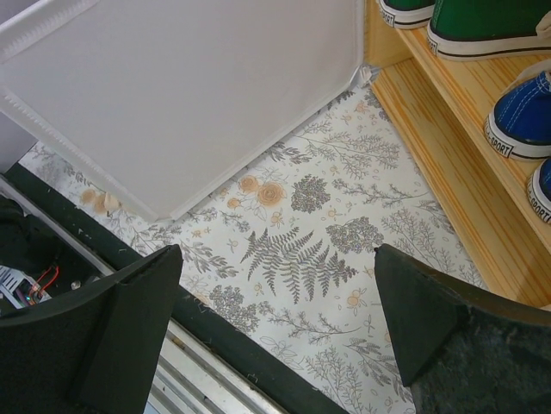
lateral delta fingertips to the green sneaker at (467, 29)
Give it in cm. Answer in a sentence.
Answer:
Centering the tool tip on the green sneaker at (467, 29) calls for a sideways translation of 18.3 cm to the right.
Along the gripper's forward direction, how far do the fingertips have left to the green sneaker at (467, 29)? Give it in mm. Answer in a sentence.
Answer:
Projected onto the approach axis, the distance from the fingertips to the green sneaker at (467, 29) comes to 260 mm.
